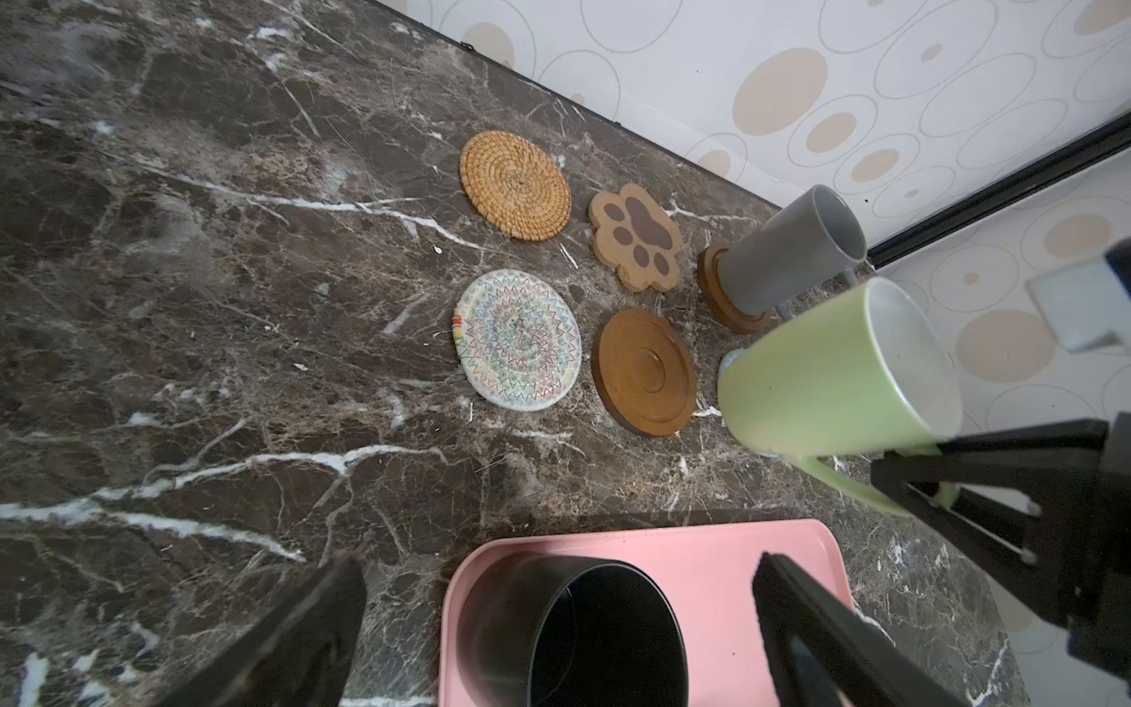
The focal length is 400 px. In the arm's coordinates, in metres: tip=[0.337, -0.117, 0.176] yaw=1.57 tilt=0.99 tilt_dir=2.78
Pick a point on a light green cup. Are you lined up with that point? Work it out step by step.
Light green cup: at (838, 367)
Spot straight below the gripper: (419, 564)
Error right in the picture ≈ 0.163 m
Error up in the picture ≈ 0.083 m
Picture right, in the arm's axes = (cos(yaw), sin(yaw)) = (cos(1.57), sin(1.57)) = (0.001, 1.000)
Picture up, in the arm's axes = (-sin(yaw), cos(yaw)) = (-1.000, 0.001)
Move = error right × picture right + error up × picture up = 0.163 × (0.001, 1.000) + 0.083 × (-1.000, 0.001) = (-0.083, 0.163) m
New position = tip + move = (0.337, -0.117) + (-0.083, 0.163) = (0.254, 0.046) m
Length of the move = √((-0.083)² + 0.163²) = 0.183 m
Lined up (within 0.02 m)? 0.183 ≥ 0.02, so no
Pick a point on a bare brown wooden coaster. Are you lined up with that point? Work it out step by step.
Bare brown wooden coaster: at (645, 372)
Spot straight below the gripper: (419, 564)
Error right in the picture ≈ 0.173 m
Error up in the picture ≈ 0.139 m
Picture right, in the arm's axes = (cos(yaw), sin(yaw)) = (cos(1.57), sin(1.57)) = (0.001, 1.000)
Picture up, in the arm's axes = (-sin(yaw), cos(yaw)) = (-1.000, 0.001)
Move = error right × picture right + error up × picture up = 0.173 × (0.001, 1.000) + 0.139 × (-1.000, 0.001) = (-0.139, 0.173) m
New position = tip + move = (0.337, -0.117) + (-0.139, 0.173) = (0.198, 0.056) m
Length of the move = √((-0.139)² + 0.173²) = 0.222 m
Lined up (within 0.02 m)? 0.222 ≥ 0.02, so no
